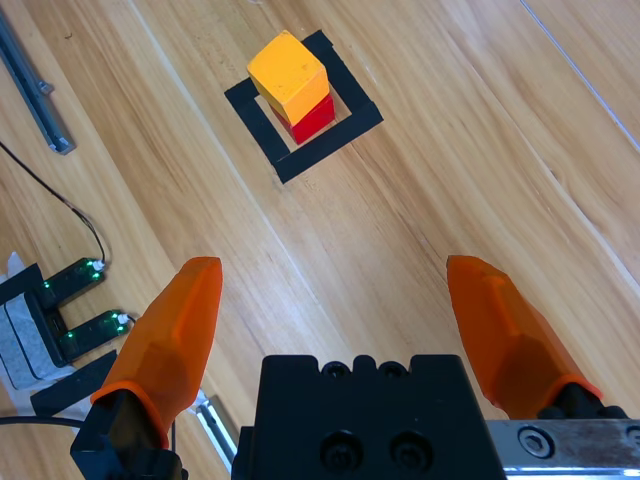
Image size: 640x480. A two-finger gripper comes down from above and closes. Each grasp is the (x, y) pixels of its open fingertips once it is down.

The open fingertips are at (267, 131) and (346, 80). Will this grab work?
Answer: Yes

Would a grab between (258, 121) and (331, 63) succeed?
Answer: Yes

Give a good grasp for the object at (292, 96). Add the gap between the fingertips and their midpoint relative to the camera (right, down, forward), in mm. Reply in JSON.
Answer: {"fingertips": [[259, 44], [327, 133]], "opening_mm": 89, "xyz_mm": [-21, -120, 293]}

